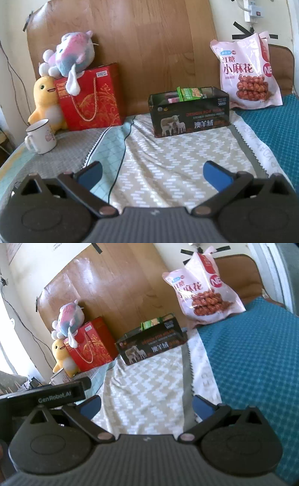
What distance separates the dark open box at (191,115) from the point at (202,23)? A rough figure will do. Tell me briefly.
=> About 33 cm, straight-line.
camera to the dark open box at (191,115) distance pls
A rough figure will do. Tell me briefly.
=> I'd estimate 37 cm.
Could you estimate how far the pink-blue plush at (73,52) is from the camera? A rough figure will do. Tell me briefly.
=> The pink-blue plush at (73,52) sits about 41 cm away.
How far away does the white mug at (41,136) sit from the point where this was shot? A rough figure will do. Tell me briefly.
=> It's roughly 40 cm from the lens.
which one is more distant the point at (120,161) or the yellow plush at (44,102)
Tell me briefly.
=> It's the yellow plush at (44,102).
How far away from the viewer does the big pink snack bag at (249,72) sit? A rough figure will do. Tell me briefly.
=> About 40 cm from the camera.
